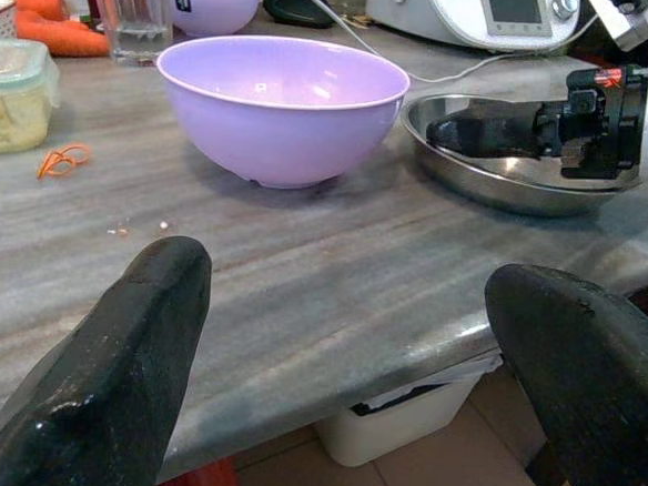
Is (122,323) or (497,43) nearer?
(122,323)

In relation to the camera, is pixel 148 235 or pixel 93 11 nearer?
pixel 148 235

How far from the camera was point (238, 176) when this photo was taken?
11.11 inches

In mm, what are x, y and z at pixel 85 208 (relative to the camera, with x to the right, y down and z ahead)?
(-128, -19, 240)

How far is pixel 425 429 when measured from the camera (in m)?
0.883

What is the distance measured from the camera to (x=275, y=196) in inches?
10.51

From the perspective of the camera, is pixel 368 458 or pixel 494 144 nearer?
pixel 494 144

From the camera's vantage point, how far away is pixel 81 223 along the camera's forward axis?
22.8 cm

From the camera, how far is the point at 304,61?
12.39 inches

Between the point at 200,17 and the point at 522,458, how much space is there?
966 millimetres

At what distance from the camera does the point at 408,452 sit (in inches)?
35.20

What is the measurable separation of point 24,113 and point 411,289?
9.71 inches

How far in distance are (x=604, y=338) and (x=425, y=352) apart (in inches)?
4.75

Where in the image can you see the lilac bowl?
(284, 109)

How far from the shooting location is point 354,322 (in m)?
0.194

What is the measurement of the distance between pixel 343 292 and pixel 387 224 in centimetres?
6.4

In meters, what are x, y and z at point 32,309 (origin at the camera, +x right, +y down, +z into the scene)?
(-0.118, 0.027, 0.180)

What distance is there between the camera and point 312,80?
31.5cm
